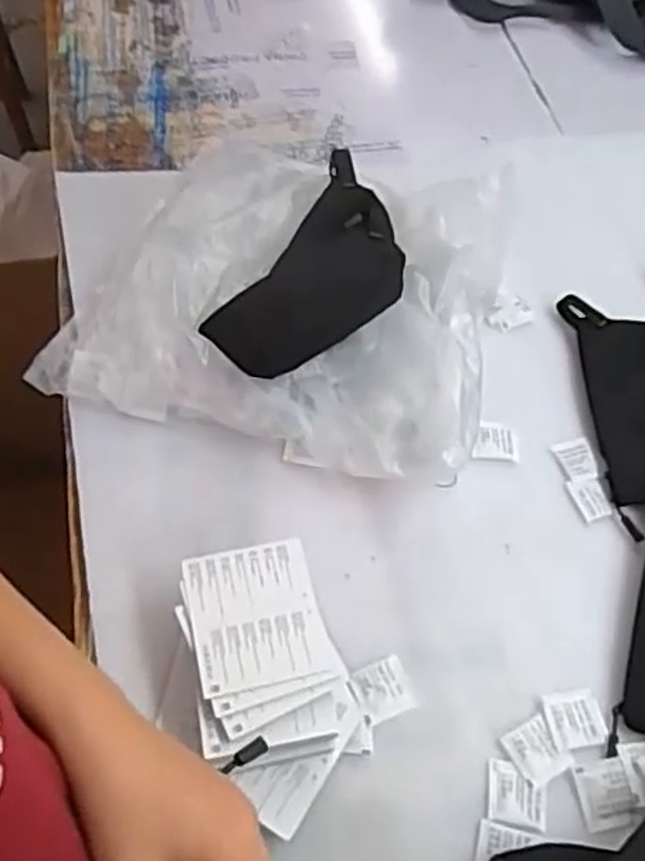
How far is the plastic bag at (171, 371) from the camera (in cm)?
76.0
